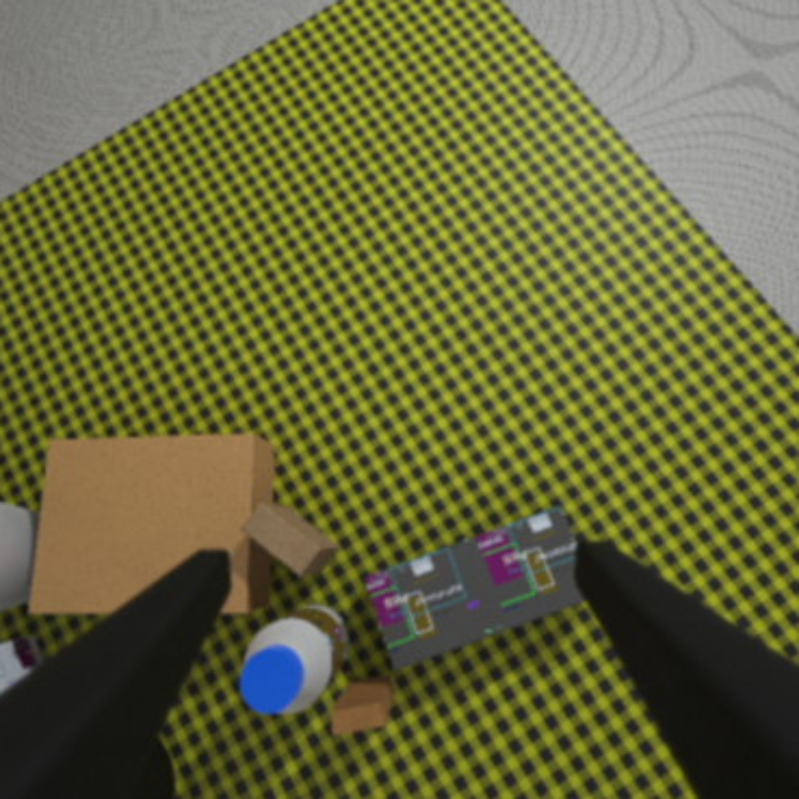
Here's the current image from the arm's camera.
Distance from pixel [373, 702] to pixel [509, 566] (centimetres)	11.2 centimeters
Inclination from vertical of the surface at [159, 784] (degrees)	0°
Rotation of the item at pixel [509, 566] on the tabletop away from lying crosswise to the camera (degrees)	20°
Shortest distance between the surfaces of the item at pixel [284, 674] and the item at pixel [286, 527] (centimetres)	2.4 centimeters
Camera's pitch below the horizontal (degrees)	76°
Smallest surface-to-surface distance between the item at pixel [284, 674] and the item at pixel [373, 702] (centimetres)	1.0 centimeters
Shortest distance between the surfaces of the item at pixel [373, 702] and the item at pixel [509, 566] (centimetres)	1.1 centimeters
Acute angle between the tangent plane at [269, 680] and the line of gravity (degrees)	90°
